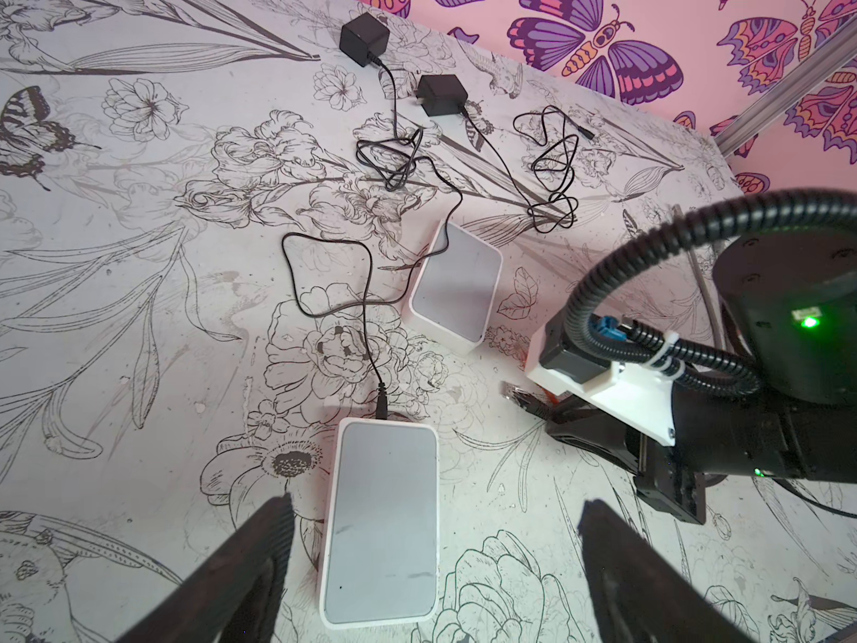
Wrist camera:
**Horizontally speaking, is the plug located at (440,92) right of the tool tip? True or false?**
True

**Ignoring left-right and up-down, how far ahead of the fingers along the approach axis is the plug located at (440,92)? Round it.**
Estimated 0.41 meters.

